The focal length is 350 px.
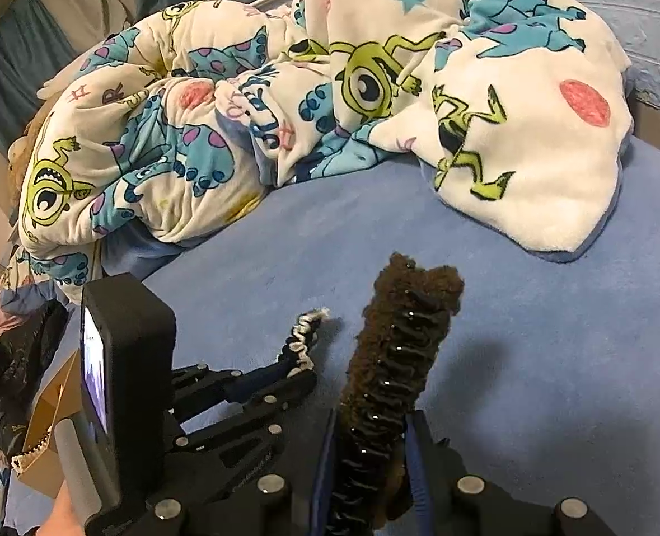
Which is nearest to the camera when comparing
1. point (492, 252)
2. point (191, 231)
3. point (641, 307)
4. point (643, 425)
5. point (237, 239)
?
point (643, 425)

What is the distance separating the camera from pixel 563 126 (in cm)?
20.4

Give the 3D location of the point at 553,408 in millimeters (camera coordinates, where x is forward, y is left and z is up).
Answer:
(137, -114, -69)

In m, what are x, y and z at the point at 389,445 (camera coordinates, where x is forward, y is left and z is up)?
(0.105, -0.020, -0.060)

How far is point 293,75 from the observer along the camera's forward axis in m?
0.551

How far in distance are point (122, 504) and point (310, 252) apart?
30.4cm

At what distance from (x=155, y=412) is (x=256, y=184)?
20.75 inches

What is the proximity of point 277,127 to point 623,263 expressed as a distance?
20.83 inches

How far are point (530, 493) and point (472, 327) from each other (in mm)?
112

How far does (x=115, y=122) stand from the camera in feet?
1.766

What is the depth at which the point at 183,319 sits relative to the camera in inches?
17.14

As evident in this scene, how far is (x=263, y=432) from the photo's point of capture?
0.171 metres

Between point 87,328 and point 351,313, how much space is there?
0.640 ft

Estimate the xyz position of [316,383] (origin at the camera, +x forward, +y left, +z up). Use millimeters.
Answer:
(236, 11, -82)

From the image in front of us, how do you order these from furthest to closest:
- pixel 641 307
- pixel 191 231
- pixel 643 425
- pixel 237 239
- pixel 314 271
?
pixel 191 231, pixel 237 239, pixel 314 271, pixel 641 307, pixel 643 425

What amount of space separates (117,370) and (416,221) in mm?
276

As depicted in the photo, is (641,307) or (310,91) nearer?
(641,307)

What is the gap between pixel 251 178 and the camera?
0.585 meters

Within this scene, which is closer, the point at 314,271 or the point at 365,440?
the point at 365,440

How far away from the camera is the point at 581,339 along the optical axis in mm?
154

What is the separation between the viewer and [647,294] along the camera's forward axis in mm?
145

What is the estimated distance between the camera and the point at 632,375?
0.122m
